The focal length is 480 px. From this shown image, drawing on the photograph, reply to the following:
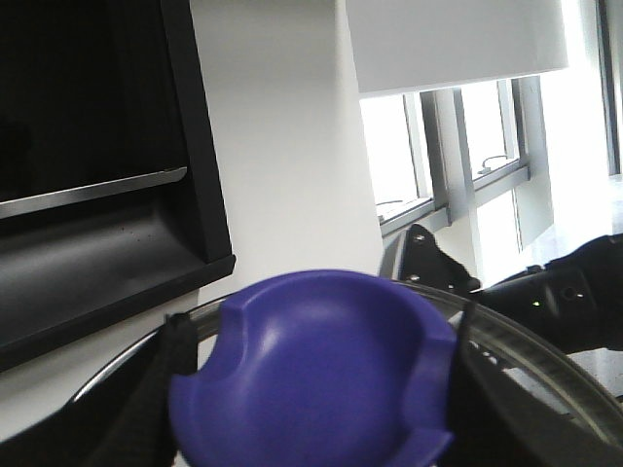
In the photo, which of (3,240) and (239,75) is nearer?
(3,240)

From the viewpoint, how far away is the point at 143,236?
1.617ft

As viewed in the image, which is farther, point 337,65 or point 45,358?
point 337,65

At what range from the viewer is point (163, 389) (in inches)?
3.48

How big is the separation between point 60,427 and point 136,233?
1.471 feet

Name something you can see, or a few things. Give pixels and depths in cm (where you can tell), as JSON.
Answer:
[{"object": "white wall", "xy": [283, 146], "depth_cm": 67.6}, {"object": "black range hood", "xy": [98, 165]}, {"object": "purple-blue lid knob", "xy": [313, 374], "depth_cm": 10.5}]

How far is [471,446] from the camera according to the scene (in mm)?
87

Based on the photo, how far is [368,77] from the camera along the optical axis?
3.313ft

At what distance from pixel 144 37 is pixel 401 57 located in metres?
0.756

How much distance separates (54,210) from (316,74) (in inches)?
16.76

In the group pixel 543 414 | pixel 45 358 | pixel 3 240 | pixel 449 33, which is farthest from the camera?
pixel 449 33

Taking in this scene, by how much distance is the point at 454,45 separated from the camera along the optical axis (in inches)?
50.59

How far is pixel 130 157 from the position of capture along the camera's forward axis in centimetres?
50.1

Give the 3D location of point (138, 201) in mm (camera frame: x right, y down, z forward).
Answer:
(-180, -13, 501)

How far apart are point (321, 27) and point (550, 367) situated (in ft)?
2.195

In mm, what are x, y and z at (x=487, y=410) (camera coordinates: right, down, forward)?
(29, 33, 80)

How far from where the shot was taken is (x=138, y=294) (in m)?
0.456

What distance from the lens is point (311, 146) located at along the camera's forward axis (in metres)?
0.717
